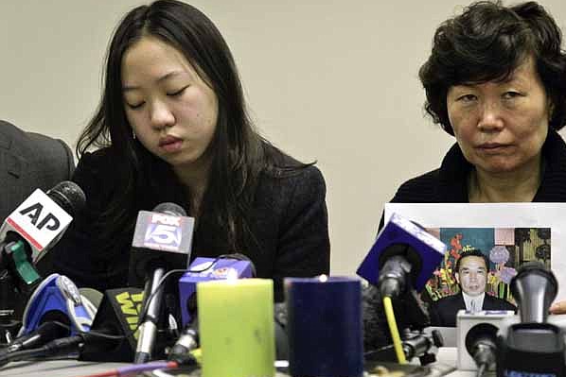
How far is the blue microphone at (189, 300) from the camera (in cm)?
199.9
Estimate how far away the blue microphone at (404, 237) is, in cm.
191.8
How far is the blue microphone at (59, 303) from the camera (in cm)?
214.4
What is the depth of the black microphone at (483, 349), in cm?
192.8
